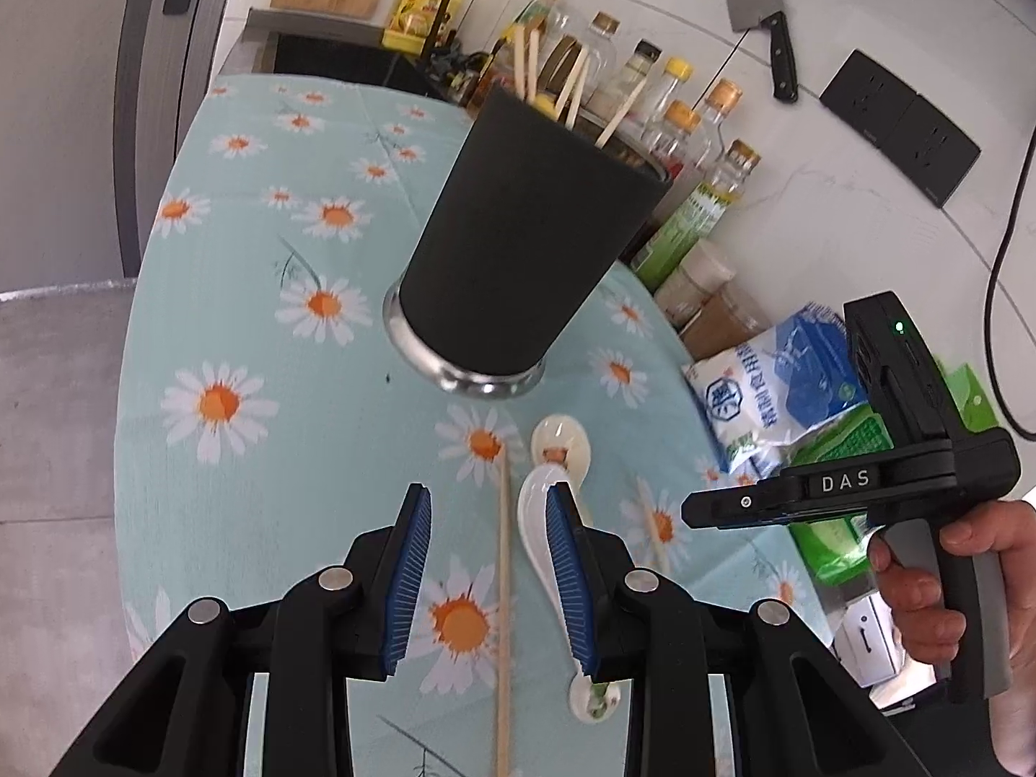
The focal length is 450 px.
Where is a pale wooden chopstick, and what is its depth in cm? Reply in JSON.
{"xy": [503, 501], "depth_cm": 23.5}
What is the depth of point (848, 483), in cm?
13.0
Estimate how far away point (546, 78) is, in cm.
49.6
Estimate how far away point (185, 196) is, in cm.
26.8
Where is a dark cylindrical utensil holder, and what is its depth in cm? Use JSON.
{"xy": [534, 211], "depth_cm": 19.1}
